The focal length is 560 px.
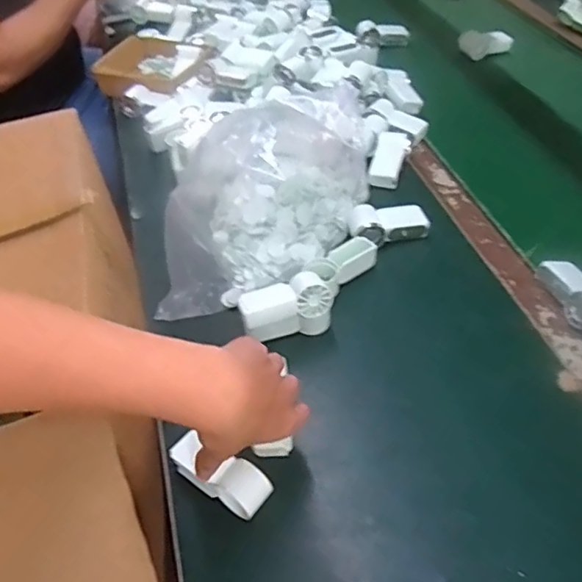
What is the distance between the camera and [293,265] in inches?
25.33

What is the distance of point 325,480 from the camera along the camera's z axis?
1.633ft

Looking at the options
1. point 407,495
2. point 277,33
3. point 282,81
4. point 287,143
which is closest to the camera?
point 407,495

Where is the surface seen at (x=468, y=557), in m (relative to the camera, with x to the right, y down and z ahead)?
(0.138, 0.208, 0.438)

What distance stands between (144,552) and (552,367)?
0.41 metres

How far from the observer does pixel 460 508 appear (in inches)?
18.56

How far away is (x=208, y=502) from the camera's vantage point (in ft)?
1.59

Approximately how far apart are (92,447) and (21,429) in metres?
0.05

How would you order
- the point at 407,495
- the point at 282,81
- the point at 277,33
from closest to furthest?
the point at 407,495 → the point at 282,81 → the point at 277,33

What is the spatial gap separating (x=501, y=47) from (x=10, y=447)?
0.98m

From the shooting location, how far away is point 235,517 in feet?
1.56

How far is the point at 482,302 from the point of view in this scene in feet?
2.04

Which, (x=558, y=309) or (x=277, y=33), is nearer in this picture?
(x=558, y=309)

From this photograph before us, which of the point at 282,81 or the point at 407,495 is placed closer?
the point at 407,495

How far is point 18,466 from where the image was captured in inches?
15.05

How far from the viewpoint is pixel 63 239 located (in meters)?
0.51

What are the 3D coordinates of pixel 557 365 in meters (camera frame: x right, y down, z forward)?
(0.262, 0.073, 0.553)

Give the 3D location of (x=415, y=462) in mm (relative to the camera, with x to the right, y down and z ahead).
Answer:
(114, 157, 513)

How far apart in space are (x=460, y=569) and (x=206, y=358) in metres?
0.26

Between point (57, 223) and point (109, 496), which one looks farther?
point (57, 223)

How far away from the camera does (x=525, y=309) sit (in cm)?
60.5

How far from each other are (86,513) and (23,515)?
41 mm

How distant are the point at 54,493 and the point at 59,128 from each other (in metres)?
0.43
